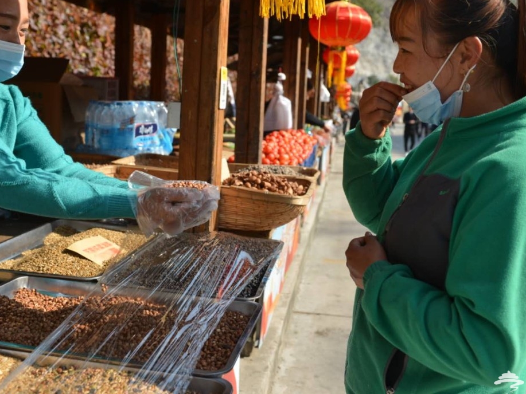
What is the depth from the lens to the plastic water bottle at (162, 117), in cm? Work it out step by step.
Opposite edges: (159, 101), (165, 128)
Real size across the view ≈ 25.0 cm
Size in pixels = √((165 − 159)² + (128 − 101)²) = 28 px
Focal length ≈ 530 px
Distance = focal length × real size ÷ size in pixels = 530 × 25.0 ÷ 28 = 473.2 cm
